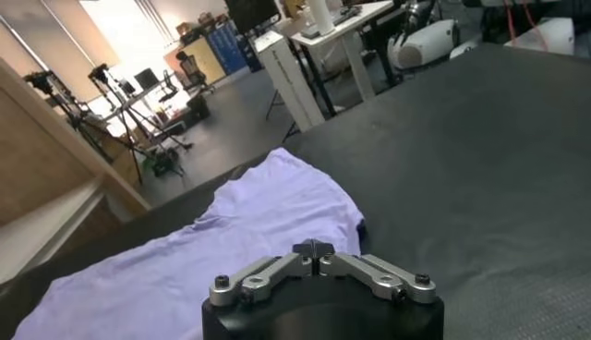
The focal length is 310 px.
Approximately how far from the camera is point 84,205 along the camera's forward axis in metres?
1.056

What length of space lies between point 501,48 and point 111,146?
4.161 meters

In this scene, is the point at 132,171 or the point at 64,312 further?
the point at 132,171

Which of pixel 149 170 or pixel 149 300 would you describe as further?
pixel 149 170

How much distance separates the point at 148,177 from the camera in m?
3.827

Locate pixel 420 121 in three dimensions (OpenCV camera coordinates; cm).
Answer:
(17.0, -7.2, 42.3)

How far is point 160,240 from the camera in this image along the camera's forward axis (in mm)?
487

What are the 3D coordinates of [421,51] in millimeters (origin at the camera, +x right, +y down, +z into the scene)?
(981, -972, 2419)

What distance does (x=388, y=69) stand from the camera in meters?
2.201

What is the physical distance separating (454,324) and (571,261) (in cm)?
8.8

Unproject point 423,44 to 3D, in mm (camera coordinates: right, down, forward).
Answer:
(988, -1016, 2399)

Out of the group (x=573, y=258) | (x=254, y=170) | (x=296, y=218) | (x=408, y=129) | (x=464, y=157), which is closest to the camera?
(x=573, y=258)

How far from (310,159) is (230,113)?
4233 millimetres

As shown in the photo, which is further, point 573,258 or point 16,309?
point 16,309

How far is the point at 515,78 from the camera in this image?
0.398 m

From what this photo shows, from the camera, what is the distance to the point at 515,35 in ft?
5.247

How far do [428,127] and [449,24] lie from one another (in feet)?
8.176

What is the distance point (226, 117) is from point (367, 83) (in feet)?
10.780

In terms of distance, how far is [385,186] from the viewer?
353 mm

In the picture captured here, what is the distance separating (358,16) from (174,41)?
5.658 metres

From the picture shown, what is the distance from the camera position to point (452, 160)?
0.334m

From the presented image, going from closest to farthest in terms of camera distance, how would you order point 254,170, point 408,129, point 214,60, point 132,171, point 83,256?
1. point 408,129
2. point 254,170
3. point 83,256
4. point 132,171
5. point 214,60

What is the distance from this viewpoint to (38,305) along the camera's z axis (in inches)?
20.46
